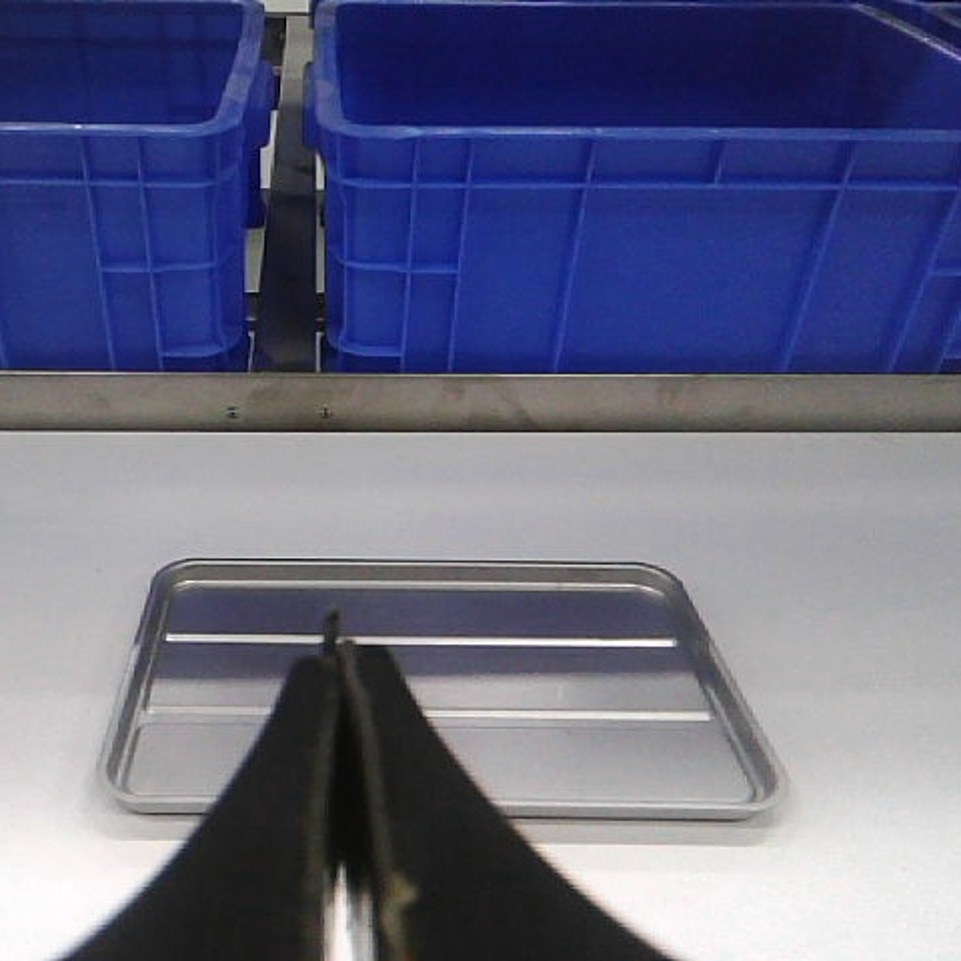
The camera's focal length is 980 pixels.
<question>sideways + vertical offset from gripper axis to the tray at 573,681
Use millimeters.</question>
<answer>The sideways and vertical offset from the gripper's axis to the tray at 573,681 is 96mm right and 148mm down.</answer>
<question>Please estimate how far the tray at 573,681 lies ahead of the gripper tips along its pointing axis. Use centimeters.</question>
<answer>23cm ahead.</answer>
